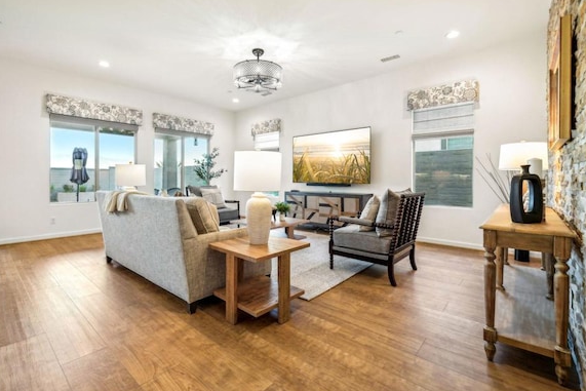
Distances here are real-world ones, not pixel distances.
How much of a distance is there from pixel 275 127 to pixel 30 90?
457 cm

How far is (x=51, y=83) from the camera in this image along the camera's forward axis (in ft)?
15.4

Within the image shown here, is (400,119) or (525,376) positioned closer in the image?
(525,376)

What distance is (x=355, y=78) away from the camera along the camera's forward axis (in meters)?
5.24

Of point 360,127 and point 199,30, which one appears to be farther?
point 360,127

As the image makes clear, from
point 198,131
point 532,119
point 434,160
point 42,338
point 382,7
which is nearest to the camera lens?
point 42,338

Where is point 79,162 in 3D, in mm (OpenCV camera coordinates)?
(-4122, -636, 5203)

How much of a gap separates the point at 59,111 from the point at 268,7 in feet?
14.0

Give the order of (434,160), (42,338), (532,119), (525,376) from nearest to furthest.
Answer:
(525,376) → (42,338) → (532,119) → (434,160)

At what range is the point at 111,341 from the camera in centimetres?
181

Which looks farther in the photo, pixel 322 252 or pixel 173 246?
pixel 322 252

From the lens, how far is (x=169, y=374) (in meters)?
1.52

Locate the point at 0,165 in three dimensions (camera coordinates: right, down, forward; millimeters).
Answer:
(-4669, -476, 4267)

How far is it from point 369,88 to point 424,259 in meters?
3.22

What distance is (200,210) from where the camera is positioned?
232 cm

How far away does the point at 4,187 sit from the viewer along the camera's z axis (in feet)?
14.2

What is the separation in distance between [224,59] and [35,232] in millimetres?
4368

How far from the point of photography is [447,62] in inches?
173

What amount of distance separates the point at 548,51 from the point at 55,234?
7.77m

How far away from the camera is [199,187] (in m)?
5.77

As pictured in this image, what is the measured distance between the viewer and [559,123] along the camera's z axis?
5.60ft

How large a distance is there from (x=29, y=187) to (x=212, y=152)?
12.2 feet

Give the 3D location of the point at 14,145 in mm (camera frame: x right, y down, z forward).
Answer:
(-4561, -826, 4386)
